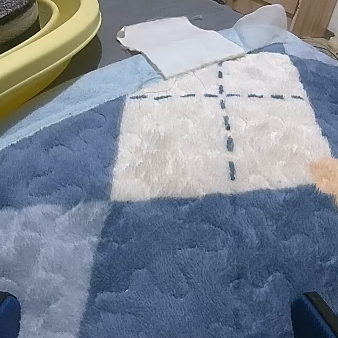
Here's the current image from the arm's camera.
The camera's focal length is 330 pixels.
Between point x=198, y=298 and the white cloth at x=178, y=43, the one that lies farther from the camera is the white cloth at x=178, y=43.
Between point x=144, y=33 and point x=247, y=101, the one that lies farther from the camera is point x=144, y=33.
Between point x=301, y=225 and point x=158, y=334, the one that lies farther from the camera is point x=301, y=225.
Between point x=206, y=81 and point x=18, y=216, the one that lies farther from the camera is point x=206, y=81.
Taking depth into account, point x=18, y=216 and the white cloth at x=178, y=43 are 6.5 in apart.
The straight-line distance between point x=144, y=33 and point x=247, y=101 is 4.2 in.
